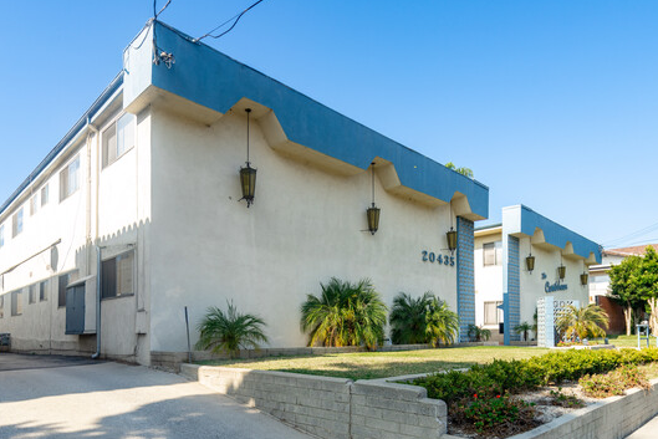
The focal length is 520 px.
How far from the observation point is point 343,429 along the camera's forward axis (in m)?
5.71

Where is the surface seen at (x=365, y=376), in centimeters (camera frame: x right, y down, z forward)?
(47, 202, 670)

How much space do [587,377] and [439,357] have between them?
3.07 meters

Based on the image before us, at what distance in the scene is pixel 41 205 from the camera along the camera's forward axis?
17.5 metres

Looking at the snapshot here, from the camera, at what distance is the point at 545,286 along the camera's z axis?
87.4 feet

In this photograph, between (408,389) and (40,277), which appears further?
(40,277)

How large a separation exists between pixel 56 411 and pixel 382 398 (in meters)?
3.92

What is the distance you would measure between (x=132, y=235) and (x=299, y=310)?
4.34 metres

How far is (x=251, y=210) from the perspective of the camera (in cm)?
1181

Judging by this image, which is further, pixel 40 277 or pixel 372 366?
pixel 40 277

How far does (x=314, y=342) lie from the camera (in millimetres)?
12620

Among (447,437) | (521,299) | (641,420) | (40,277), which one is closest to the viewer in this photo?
(447,437)

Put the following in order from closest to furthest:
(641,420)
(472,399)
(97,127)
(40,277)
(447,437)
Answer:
1. (447,437)
2. (472,399)
3. (641,420)
4. (97,127)
5. (40,277)

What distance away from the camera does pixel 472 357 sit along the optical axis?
1096 centimetres

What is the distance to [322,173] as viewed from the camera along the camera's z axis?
1397 centimetres

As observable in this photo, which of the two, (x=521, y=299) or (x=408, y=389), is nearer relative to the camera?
(x=408, y=389)

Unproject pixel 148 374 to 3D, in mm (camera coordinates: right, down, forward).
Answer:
(-3065, 2642, 8766)

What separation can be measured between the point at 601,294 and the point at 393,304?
3122 cm

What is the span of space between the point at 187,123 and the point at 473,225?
43.2 ft

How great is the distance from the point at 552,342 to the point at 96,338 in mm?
13582

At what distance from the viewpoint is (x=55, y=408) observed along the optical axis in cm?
625

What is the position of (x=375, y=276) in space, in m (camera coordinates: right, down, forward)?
(1.35, 1.68, 15.27)

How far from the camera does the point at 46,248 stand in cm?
1610
